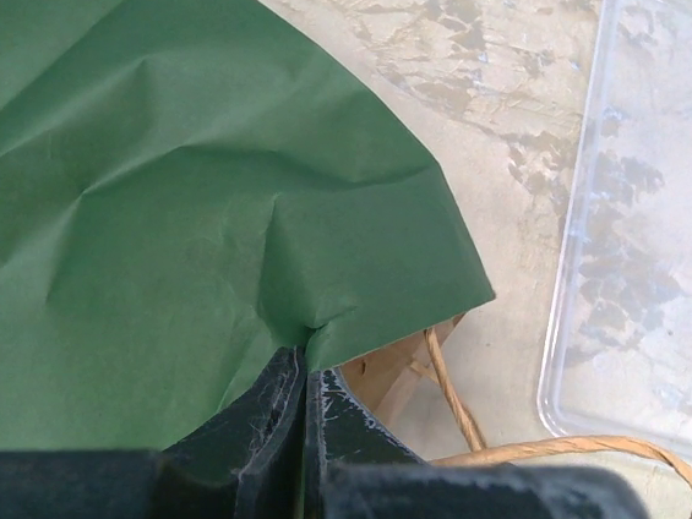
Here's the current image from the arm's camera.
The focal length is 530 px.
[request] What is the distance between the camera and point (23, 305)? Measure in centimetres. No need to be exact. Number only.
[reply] 26
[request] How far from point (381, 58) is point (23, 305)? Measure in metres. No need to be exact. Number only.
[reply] 0.28
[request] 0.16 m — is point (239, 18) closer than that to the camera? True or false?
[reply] False
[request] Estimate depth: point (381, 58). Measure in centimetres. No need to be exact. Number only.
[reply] 38
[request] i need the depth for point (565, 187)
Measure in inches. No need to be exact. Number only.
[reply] 15
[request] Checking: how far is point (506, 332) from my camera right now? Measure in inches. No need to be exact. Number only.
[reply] 14
